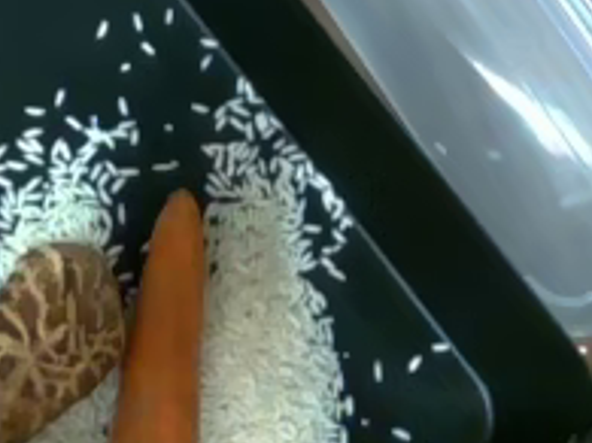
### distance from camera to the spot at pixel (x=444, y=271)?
Looks like 34.7 cm.

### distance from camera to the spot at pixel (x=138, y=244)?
Looks like 31.3 cm.

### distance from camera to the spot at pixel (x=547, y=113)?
Looks like 32.3 cm.

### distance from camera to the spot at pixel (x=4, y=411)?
Looks like 26.1 cm.

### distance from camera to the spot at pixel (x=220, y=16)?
Looks like 34.0 cm.

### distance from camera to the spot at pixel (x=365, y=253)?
Looks like 35.4 cm.

